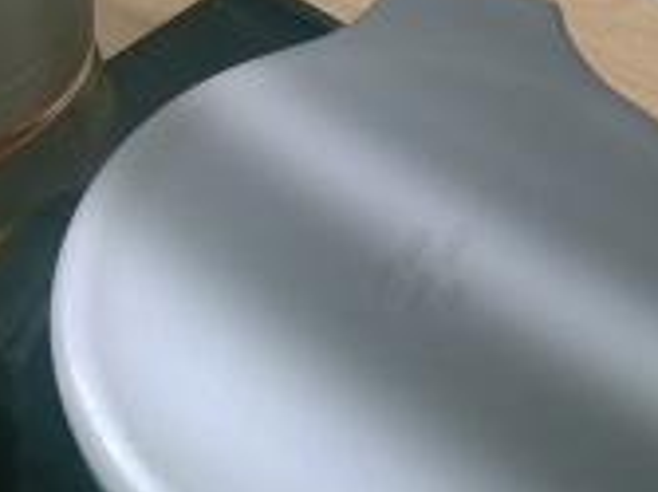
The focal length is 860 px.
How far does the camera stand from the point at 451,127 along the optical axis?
8.8cm

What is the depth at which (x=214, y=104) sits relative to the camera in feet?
0.293

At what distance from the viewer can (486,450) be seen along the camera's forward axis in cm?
6.9

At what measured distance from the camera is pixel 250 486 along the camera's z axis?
67mm

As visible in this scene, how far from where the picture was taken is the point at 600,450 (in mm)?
69

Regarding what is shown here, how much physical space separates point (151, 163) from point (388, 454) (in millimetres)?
37

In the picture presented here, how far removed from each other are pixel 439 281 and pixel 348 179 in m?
0.014

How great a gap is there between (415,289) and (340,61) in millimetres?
30

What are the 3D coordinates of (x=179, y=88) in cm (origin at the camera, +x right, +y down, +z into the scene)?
(-5.7, -6.0, 32.3)

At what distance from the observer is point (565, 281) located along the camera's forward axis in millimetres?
78

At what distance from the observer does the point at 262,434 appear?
0.069 meters

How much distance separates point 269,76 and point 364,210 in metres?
0.021

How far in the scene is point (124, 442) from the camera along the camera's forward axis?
0.068 meters

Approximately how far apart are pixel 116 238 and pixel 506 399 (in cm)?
3.8

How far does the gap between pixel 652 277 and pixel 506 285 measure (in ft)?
0.044

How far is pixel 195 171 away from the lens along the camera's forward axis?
0.084 meters

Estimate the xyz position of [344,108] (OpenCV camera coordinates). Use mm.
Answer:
(2, -14, 89)

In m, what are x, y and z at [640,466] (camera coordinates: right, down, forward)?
(0.024, 0.017, 0.068)
